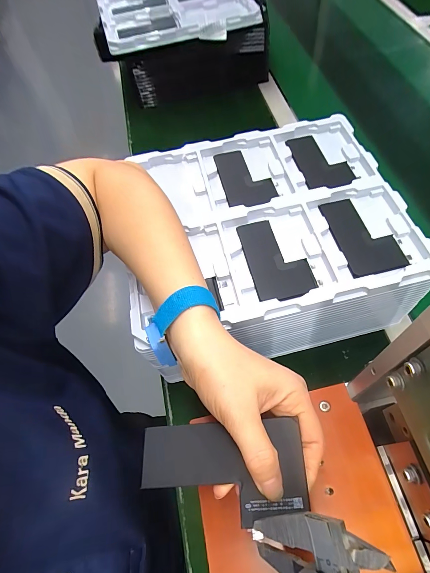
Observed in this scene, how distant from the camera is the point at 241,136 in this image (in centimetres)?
42.9

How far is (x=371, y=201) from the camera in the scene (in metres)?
0.349

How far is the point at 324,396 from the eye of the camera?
0.227m

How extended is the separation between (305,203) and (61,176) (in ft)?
0.804

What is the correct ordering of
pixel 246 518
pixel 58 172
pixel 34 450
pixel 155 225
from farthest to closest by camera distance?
pixel 58 172 → pixel 155 225 → pixel 34 450 → pixel 246 518

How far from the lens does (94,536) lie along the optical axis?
0.183m

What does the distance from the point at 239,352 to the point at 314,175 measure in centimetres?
28.3

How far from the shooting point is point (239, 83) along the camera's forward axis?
0.782 meters

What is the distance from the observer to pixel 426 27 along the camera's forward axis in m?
0.818

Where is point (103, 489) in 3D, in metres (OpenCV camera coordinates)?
(-0.077, 0.144, 0.197)

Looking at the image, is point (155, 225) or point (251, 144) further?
point (251, 144)

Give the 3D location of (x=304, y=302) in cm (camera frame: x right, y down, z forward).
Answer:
(9.0, 1.7, 28.1)

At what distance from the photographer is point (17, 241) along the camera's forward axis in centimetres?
23.1

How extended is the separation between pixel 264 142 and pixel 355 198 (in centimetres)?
15.4

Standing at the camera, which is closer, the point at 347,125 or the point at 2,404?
the point at 2,404

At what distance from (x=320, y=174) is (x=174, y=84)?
0.522 meters

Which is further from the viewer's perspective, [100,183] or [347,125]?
[347,125]

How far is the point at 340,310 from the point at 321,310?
0.083ft

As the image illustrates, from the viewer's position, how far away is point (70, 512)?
0.590 ft

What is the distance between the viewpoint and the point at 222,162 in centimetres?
43.2

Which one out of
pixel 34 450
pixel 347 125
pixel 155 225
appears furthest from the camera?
pixel 347 125

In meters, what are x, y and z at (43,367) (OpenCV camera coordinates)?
(-0.132, 0.067, 0.239)

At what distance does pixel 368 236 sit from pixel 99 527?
356 millimetres
